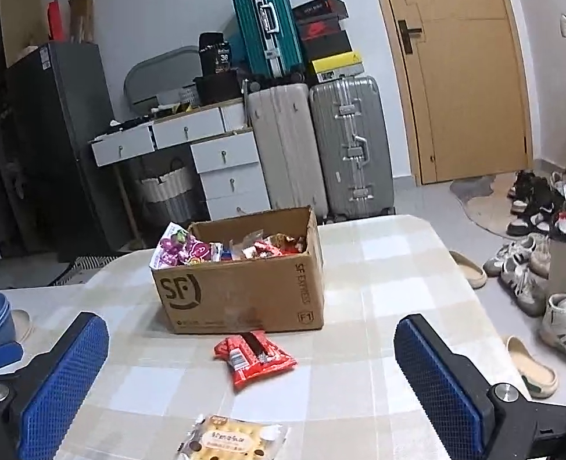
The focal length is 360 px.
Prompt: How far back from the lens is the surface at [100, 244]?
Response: 2361 mm.

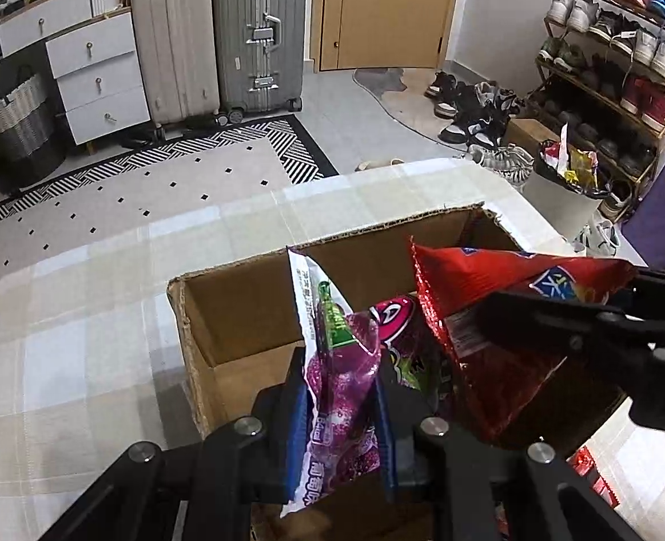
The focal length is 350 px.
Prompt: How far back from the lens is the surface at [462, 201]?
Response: 406 mm.

